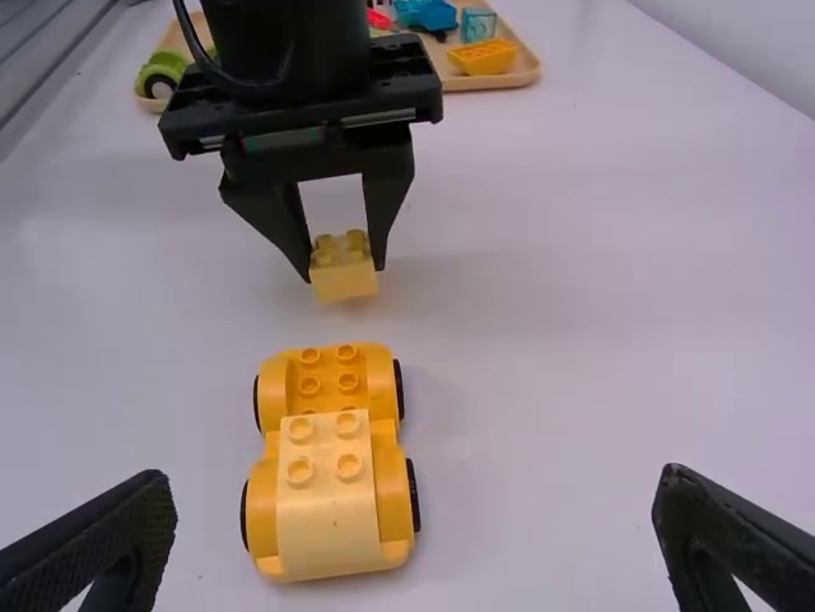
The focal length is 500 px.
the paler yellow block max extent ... 92 mm
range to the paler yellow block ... 160 mm
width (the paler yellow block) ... 55 mm
